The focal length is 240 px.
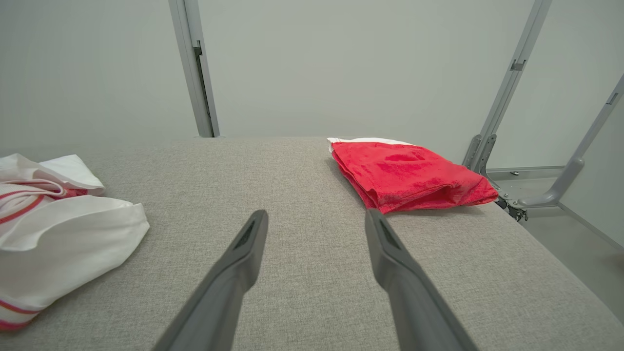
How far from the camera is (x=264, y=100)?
2.477 feet

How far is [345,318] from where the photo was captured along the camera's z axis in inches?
7.02

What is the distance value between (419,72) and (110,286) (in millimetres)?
920

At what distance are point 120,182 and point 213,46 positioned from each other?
1.736 ft

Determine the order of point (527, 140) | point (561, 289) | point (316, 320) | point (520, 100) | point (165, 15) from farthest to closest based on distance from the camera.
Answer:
point (527, 140) > point (520, 100) > point (165, 15) > point (561, 289) > point (316, 320)

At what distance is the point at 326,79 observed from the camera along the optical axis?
0.749 m

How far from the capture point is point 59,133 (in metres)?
0.702

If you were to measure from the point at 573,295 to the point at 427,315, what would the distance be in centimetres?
26.6

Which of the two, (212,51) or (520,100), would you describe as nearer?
(212,51)

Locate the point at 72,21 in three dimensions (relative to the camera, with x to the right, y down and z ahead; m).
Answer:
(-0.603, -0.434, 0.563)

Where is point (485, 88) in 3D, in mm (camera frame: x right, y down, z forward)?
(629, -382, 852)

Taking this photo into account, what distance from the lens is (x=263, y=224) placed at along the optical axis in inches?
3.78

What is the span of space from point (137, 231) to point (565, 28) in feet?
4.336

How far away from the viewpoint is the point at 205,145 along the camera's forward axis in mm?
417

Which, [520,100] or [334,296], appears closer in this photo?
[334,296]

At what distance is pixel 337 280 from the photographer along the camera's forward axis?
0.665 feet

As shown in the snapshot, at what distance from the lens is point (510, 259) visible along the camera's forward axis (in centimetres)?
24.5

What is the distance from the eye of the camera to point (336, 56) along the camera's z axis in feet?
2.352

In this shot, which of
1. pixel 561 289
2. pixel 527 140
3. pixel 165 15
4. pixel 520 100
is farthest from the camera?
pixel 527 140

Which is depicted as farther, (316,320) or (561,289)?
(561,289)

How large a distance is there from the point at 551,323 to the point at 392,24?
0.789 m

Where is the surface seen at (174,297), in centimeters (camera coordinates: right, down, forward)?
(-10.5, 7.9, 18.2)

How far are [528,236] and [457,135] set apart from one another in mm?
792
